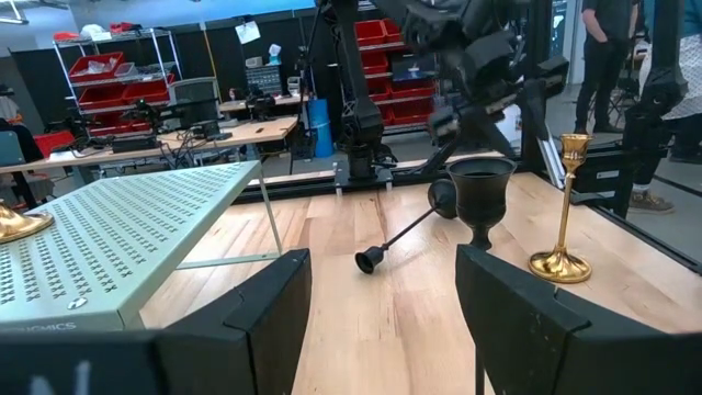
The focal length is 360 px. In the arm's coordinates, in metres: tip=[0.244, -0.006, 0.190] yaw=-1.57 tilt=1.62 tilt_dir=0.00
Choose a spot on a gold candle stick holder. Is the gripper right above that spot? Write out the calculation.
Gold candle stick holder: pixel (556, 267)
Spot straight below the gripper: below the image
Error right in the image ≈ 0.209 m
Error up in the image ≈ 0.274 m
Image right, in the arm's axes = (cos(yaw), sin(yaw)) = (cos(-1.57), sin(-1.57)) = (0.001, -1.000)
Image up, in the arm's axes = (-sin(yaw), cos(yaw)) = (1.000, 0.001)
Move = error right * image right + error up * image up = 0.209 * (0.001, -1.000) + 0.274 * (1.000, 0.001) = (0.274, -0.209) m
Target = tip + move = (0.244, -0.006) + (0.274, -0.209) = (0.518, -0.215) m
Distance to move = sqrt(0.274^2 + (-0.209)^2) = 0.345 m
Lined up (within 0.02 m)? 0.345 >= 0.02, so no
